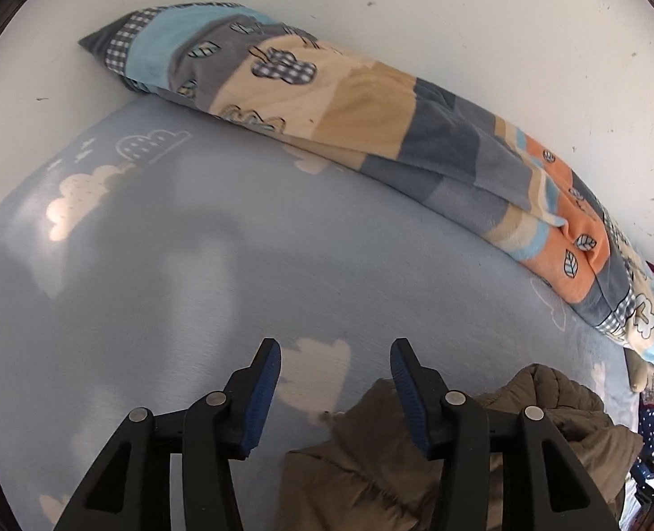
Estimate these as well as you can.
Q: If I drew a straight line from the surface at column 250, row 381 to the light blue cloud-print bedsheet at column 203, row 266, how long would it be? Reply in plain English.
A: Straight-line distance, the surface at column 250, row 381 to the light blue cloud-print bedsheet at column 203, row 266: 20.5 cm.
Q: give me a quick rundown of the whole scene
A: A bed with a grey-blue cloud-print sheet sits against a pale wall, with a multicolored patchwork blanket bunched along the wall side. Two black gripper jaws come in from the bottom, and a crumpled brown fabric item lies behind the right one.
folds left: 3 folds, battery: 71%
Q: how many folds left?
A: 3 folds left
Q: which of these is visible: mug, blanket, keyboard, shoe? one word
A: Blanket
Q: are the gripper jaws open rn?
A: Yes, they're apart.
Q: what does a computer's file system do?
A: It organizes how files are stored and found on a drive.
